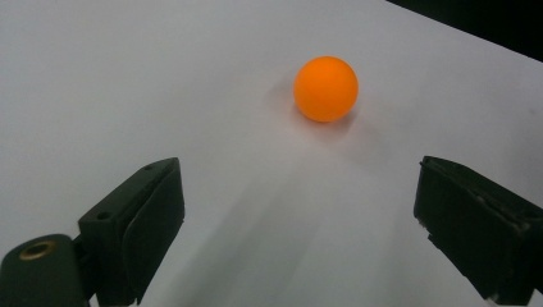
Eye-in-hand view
Query: Give the depth of the ball relative to the camera. Tell me briefly.
Result: Close to 16.0 centimetres.
